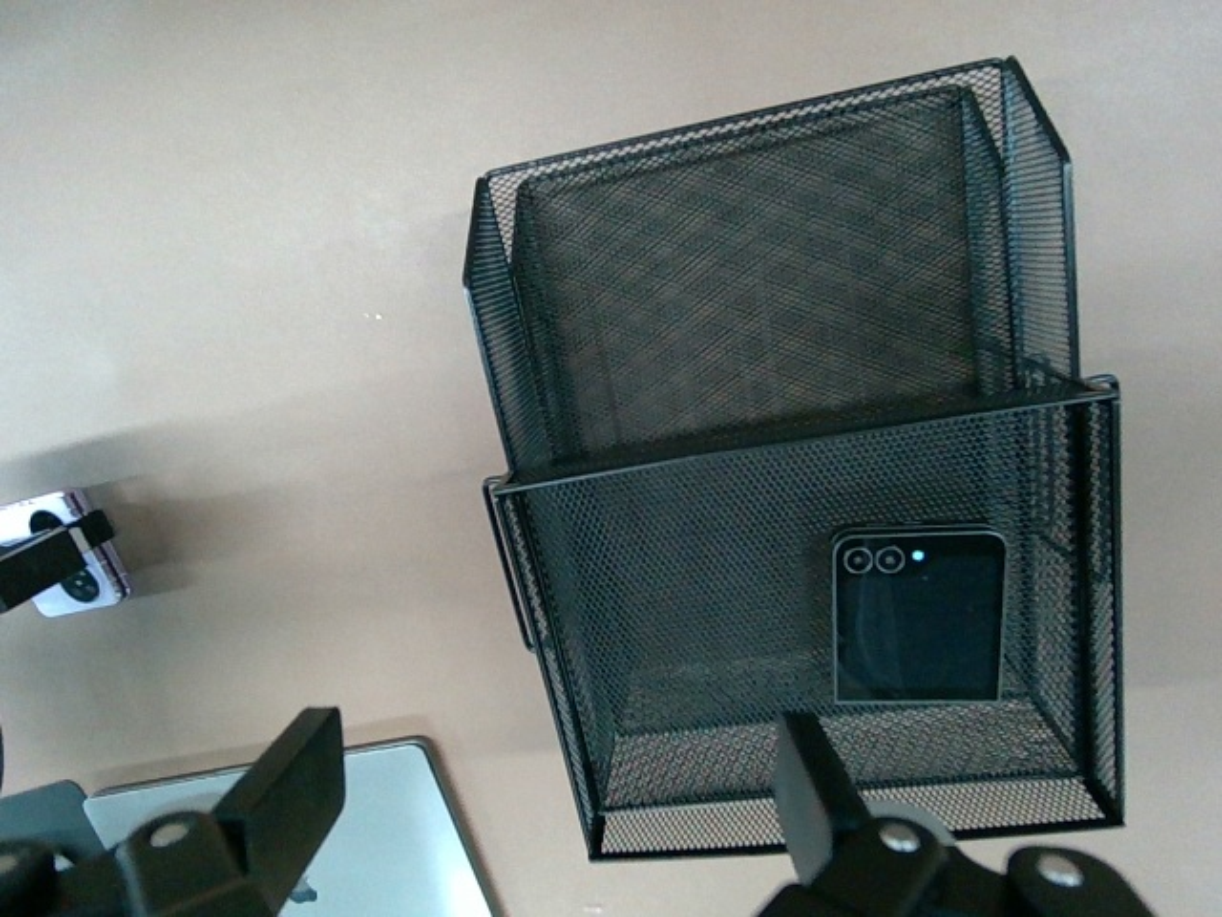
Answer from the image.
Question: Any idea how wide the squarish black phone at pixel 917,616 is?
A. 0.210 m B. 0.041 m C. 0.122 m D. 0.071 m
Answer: D

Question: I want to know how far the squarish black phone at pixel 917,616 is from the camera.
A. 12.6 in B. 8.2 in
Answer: A

